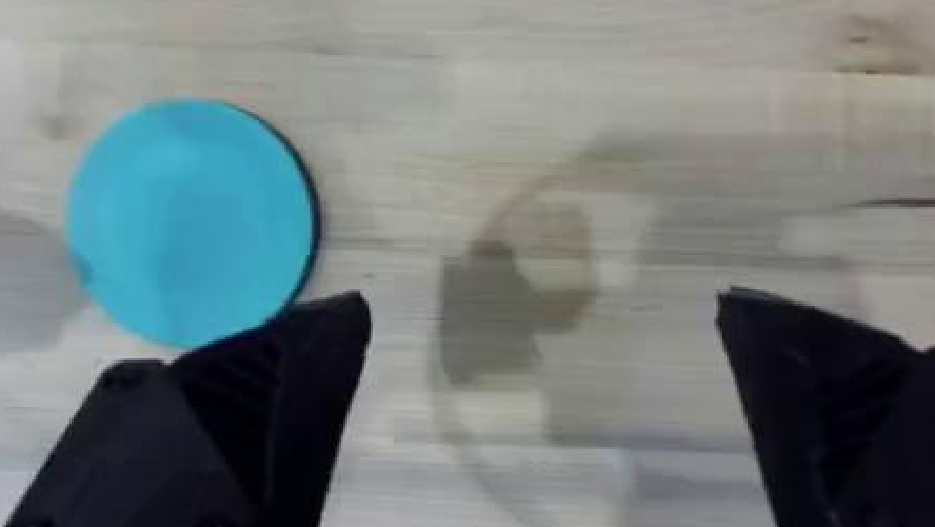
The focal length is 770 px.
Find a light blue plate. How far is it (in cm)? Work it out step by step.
Location: (194, 201)
Edges: (76, 260), (308, 177)
Size in the image = √((308 − 76)² + (260 − 177)²) = 246 px
True size ≈ 11.7 cm
Depth = focal length × true size / size in the image = 770 × 11.7 / 246 = 36.6 cm
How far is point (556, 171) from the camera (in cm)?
35.9
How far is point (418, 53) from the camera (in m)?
0.36
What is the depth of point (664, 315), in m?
0.36
